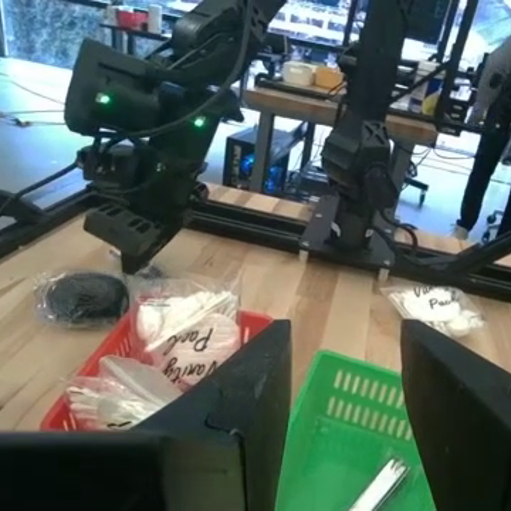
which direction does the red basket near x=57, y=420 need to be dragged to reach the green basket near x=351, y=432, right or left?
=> right
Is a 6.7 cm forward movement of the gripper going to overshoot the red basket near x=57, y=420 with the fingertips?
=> No.
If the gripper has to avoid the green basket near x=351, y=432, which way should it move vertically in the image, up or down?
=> up
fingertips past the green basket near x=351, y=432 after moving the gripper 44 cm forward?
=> Yes.
